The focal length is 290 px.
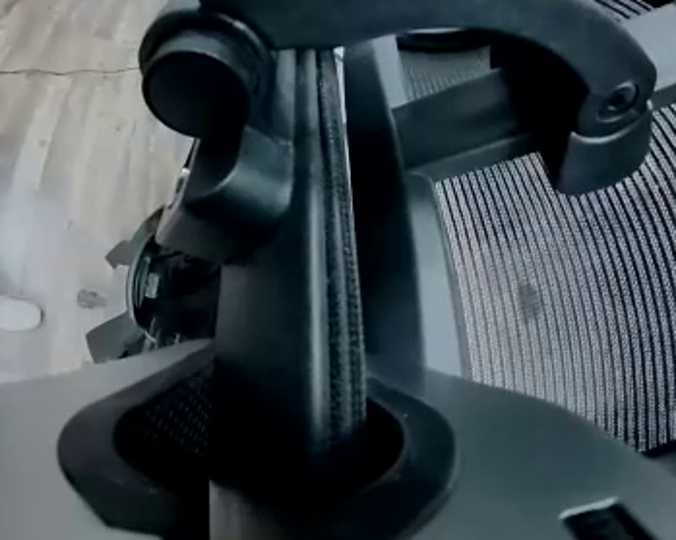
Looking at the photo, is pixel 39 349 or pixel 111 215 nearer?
pixel 39 349

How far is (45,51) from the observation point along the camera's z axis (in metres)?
0.535

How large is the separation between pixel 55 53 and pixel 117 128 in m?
0.440

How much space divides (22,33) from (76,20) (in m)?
0.266

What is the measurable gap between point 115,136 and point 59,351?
775mm

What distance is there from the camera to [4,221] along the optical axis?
1.647 feet

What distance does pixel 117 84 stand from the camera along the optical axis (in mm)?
785

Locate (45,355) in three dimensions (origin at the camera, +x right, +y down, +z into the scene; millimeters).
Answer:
(-796, 310, 595)

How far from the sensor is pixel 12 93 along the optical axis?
1.537 ft

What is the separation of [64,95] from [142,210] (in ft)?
1.788

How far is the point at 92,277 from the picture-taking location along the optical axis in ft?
2.372

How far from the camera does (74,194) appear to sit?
67.6cm

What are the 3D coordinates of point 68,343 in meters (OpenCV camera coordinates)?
(-0.761, 0.274, 0.655)

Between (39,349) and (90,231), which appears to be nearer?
(39,349)

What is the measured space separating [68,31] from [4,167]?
0.697 m

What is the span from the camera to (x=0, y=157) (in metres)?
0.472

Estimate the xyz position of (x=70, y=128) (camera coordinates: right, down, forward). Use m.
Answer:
(-0.908, -0.447, 0.652)

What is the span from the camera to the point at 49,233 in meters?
0.615

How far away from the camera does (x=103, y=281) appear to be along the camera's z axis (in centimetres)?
75.3

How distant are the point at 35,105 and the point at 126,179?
444 mm
